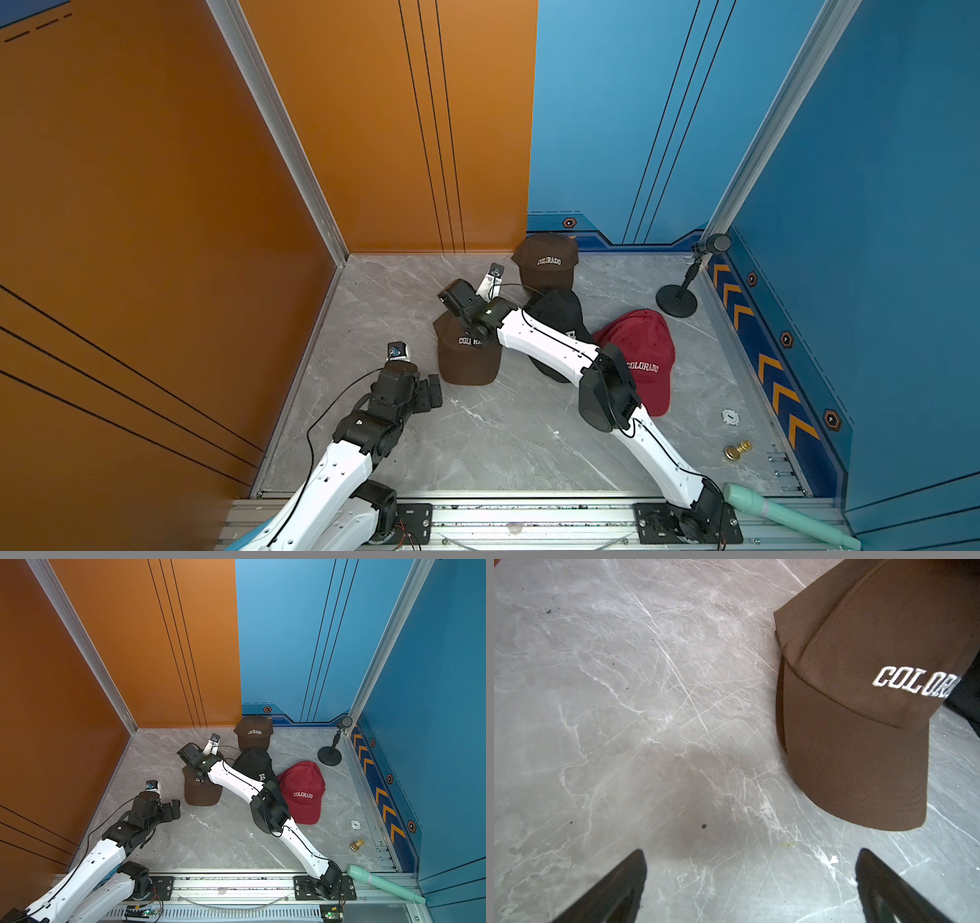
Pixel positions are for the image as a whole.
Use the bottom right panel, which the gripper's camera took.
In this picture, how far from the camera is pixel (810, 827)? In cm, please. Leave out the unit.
18.9

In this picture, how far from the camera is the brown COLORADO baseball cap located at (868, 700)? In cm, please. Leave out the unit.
17.0

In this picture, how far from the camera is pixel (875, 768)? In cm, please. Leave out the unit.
17.4

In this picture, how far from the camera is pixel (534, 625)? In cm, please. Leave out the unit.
24.6

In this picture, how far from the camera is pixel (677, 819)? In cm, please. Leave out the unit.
18.8

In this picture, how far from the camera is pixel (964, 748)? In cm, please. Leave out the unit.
21.8

